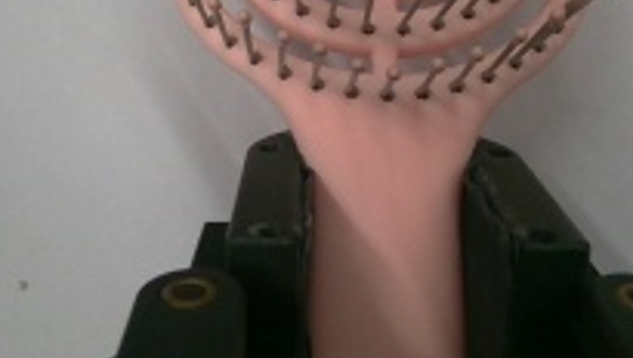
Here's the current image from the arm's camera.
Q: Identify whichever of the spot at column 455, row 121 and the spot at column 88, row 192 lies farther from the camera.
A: the spot at column 88, row 192
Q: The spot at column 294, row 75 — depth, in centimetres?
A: 8.0cm
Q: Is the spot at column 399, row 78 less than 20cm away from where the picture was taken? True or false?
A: true
